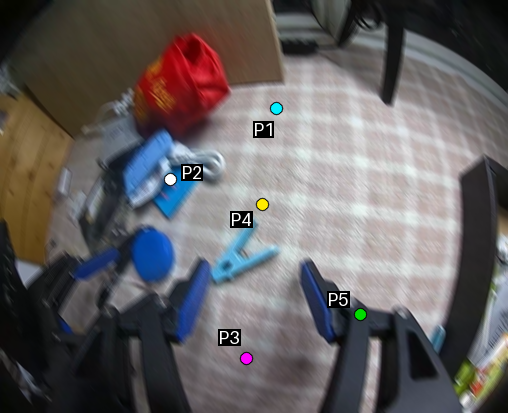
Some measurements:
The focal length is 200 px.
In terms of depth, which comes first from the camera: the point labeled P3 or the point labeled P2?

the point labeled P3

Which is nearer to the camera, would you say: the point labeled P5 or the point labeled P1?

the point labeled P5

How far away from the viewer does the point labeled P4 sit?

15.5 centimetres

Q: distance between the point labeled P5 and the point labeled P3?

11.7 centimetres

